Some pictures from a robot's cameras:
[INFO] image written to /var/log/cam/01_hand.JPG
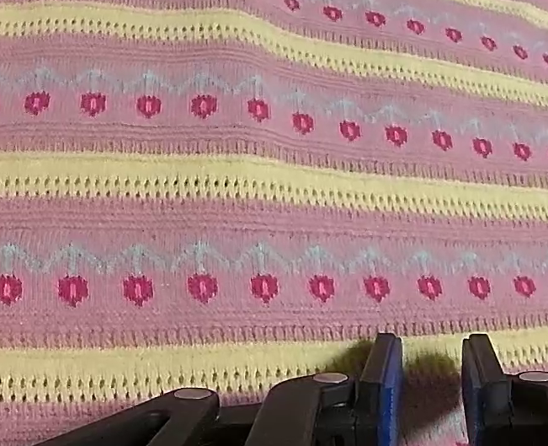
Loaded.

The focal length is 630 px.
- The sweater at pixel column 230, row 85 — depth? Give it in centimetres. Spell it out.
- Nineteen centimetres
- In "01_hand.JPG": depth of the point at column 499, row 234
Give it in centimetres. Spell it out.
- Nineteen centimetres
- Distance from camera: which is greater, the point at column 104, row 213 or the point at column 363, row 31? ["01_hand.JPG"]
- The point at column 363, row 31
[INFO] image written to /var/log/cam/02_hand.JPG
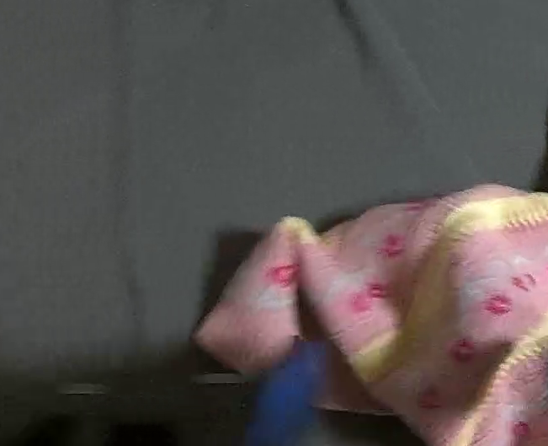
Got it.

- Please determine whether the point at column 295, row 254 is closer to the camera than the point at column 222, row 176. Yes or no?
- Yes
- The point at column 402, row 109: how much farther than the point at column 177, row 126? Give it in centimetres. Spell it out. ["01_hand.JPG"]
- Three centimetres
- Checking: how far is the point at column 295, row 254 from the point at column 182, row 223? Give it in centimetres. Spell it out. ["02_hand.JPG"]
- Five centimetres
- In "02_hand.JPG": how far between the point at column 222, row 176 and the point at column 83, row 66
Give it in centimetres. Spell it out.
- Seven centimetres
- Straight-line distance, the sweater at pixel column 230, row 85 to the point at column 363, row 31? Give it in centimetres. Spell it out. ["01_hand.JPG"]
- Six centimetres
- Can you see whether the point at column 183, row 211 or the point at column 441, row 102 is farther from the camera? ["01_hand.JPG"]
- The point at column 441, row 102
